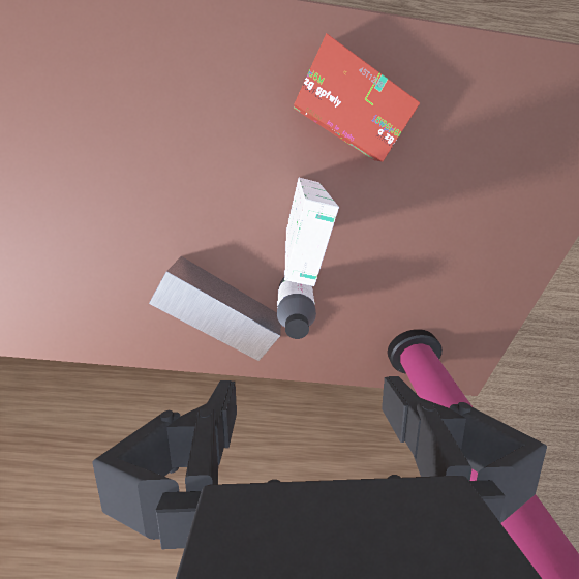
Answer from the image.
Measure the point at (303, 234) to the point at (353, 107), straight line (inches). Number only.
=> 6.8
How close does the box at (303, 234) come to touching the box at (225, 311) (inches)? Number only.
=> 4.9
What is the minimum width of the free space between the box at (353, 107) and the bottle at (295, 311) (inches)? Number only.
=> 7.2
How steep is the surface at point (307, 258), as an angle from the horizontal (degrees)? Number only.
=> 0
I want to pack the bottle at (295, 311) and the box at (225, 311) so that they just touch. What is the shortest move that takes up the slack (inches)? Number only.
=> 1.1
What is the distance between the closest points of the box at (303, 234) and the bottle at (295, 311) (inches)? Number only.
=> 2.5
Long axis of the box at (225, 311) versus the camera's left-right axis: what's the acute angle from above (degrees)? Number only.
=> 36
